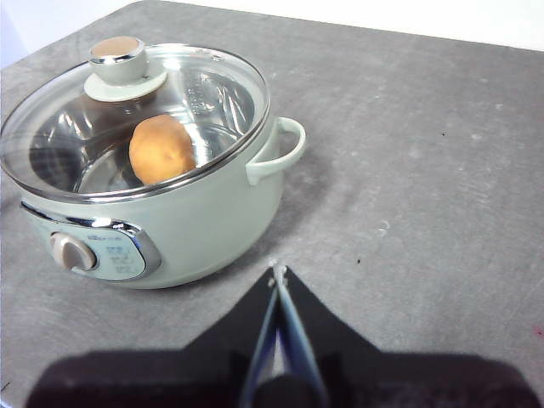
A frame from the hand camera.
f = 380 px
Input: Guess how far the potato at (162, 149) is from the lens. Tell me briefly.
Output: Along the camera's viewing axis, the potato at (162, 149) is 14.3 inches out.
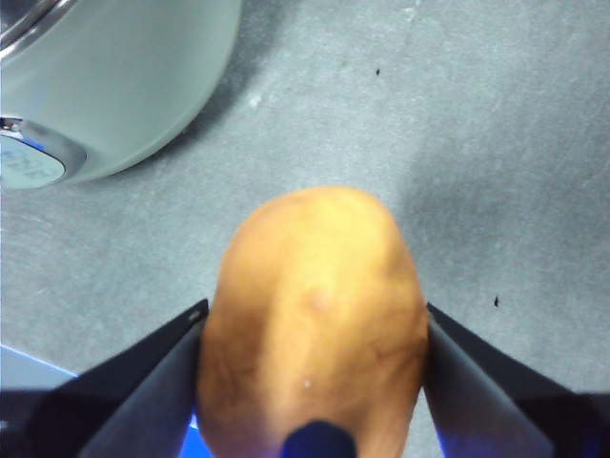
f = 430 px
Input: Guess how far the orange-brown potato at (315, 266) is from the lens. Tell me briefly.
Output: Along the camera's viewing axis, the orange-brown potato at (315, 266) is 3.7 inches out.
